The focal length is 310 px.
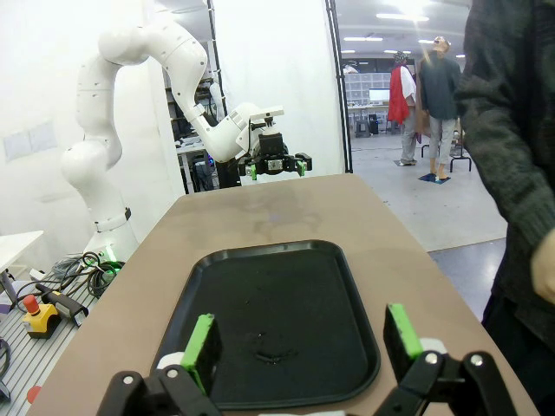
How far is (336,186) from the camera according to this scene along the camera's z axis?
2.876ft

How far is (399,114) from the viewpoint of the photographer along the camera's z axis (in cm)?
428.8

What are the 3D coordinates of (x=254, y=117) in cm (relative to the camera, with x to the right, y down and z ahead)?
(-5.2, -21.9, 65.0)

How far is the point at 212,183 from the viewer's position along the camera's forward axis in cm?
302.0

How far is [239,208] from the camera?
31.88 inches

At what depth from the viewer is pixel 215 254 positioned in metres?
0.570

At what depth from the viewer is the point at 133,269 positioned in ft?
1.878

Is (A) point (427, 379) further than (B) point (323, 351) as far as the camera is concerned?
No

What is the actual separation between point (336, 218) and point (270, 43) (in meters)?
1.929

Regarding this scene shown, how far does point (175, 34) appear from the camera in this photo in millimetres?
639

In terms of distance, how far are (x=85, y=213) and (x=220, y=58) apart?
4.993ft

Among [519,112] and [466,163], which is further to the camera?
[466,163]

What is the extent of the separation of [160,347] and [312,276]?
0.259 metres

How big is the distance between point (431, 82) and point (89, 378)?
4.094 metres

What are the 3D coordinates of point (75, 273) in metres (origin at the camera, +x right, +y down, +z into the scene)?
(-0.594, 0.163, 0.759)

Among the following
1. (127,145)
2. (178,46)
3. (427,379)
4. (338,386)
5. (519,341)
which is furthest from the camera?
(127,145)

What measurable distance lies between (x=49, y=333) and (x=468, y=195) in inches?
149.92

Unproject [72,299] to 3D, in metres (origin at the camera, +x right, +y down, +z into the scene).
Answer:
(-0.524, 0.208, 0.647)

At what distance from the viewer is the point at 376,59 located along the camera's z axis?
5.594 metres

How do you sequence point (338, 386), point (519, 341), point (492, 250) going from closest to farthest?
point (338, 386)
point (519, 341)
point (492, 250)

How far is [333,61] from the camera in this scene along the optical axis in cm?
217.2

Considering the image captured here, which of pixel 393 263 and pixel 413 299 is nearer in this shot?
pixel 413 299

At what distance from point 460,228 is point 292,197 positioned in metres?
2.272
